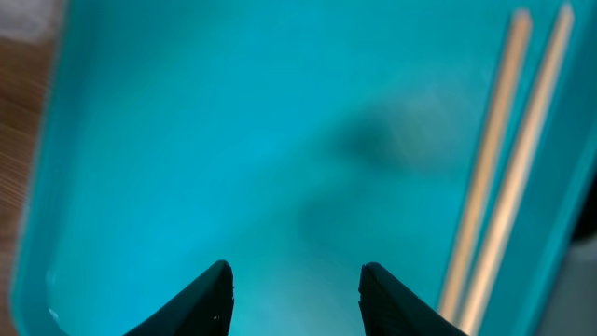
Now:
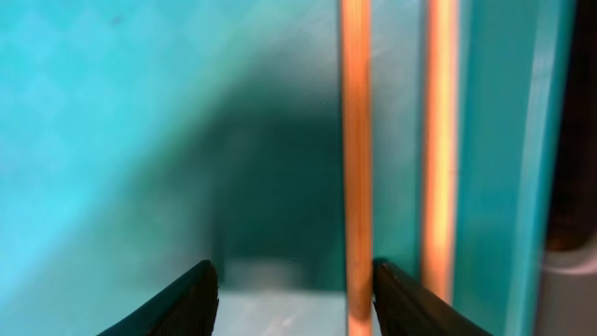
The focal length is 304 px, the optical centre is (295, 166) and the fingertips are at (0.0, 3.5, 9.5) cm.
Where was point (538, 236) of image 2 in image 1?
[564, 242]
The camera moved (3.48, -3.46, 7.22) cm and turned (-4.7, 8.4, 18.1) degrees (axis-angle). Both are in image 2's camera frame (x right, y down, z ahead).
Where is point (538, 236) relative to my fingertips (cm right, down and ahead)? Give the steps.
Same point in image 1: (564, 242)
Lens distortion: small
With the camera's turn undone = (564, 242) rotated by (4.7, -8.4, -18.1) degrees = (498, 139)
Shift in y = 139 - 236 = -97 px
Pixels from centre = 139 - 166 = -27 px
Depth = (focal length * move down - pixels from centre * move ahead) / shift = (304 * (-3.46) - (-27) * 7.22) / (-97) = (-1051.84 - (-194.94)) / (-97) = -856.9 / (-97) = 8.8 cm
Right of the camera = (x - centre x) * depth / focal length = (538 - 295) * 8.8 / 304 = 7.0 cm
Down from the camera = (y - centre y) * depth / focal length = (236 - 166) * 8.8 / 304 = 2.0 cm
Offset = (right, down, depth) - fingertips = (7.0, 2.0, 8.8) - (0.0, 3.5, 9.5) = (7.0, -1.5, -0.7) cm
Is that point where the fingertips would close? no
